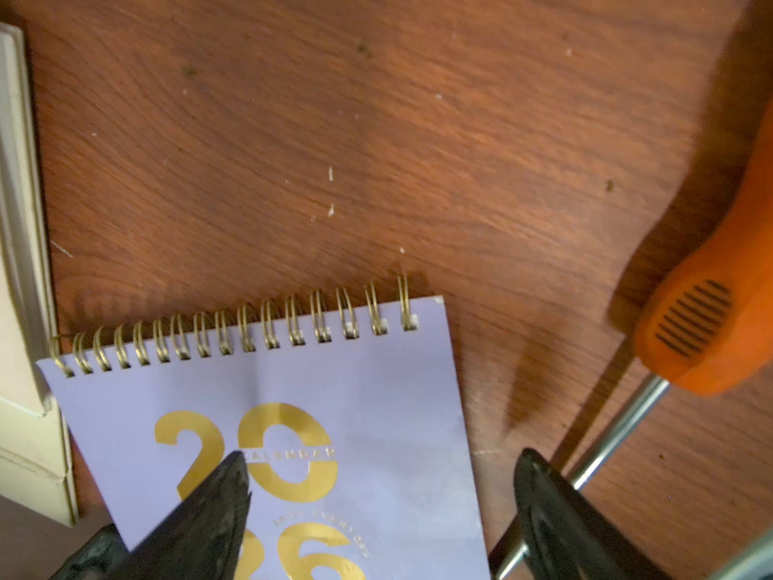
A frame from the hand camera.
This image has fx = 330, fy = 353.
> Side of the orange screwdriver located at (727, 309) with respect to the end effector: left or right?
right
